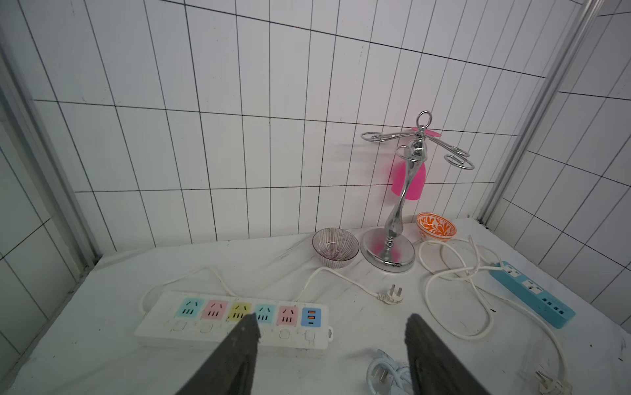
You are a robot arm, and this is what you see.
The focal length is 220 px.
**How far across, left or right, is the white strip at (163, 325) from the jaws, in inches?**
9.9 to the left

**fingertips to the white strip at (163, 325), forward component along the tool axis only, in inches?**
6.3

